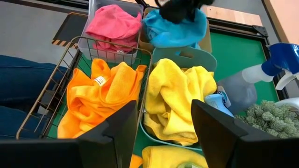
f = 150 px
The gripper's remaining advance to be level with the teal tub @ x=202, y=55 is thirty-six centimetres.
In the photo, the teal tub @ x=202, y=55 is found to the right of the gripper.
